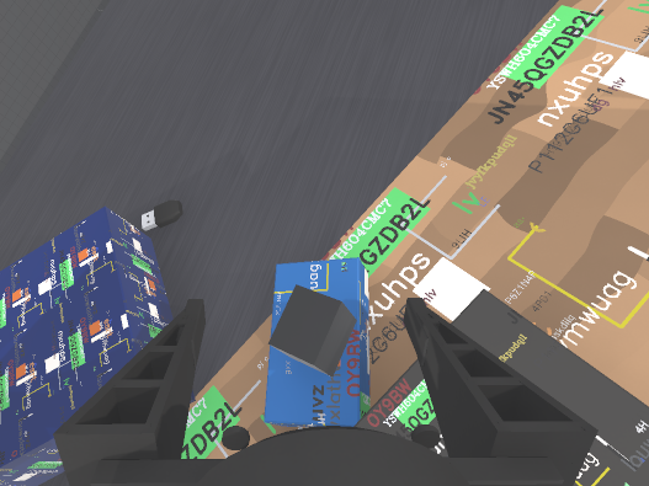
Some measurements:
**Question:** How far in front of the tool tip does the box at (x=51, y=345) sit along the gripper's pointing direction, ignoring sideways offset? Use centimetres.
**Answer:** Approximately 8 centimetres.

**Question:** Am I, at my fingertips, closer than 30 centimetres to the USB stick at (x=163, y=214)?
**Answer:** Yes.

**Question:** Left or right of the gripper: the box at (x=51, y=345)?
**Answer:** Left for the box at (x=51, y=345).

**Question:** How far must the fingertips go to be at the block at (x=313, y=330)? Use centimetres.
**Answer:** Looks like 5 centimetres.

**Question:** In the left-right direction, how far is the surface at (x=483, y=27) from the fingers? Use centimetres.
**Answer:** Maybe 13 centimetres right.

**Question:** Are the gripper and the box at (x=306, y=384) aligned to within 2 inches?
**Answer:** No.

